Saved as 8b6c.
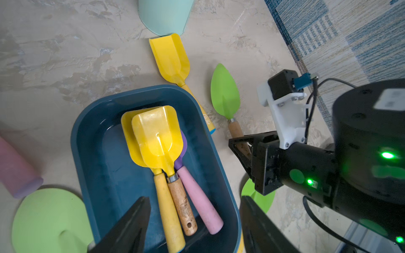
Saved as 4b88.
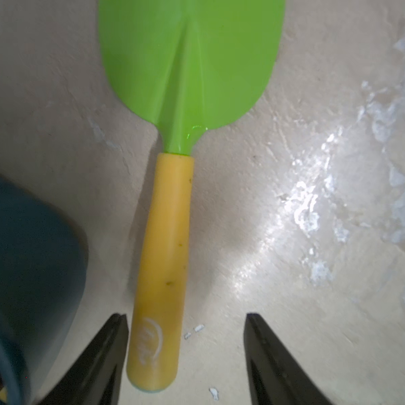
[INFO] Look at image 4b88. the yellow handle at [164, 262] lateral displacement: left: 0.9 centimeters
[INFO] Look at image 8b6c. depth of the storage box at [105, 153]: 21.2 centimeters
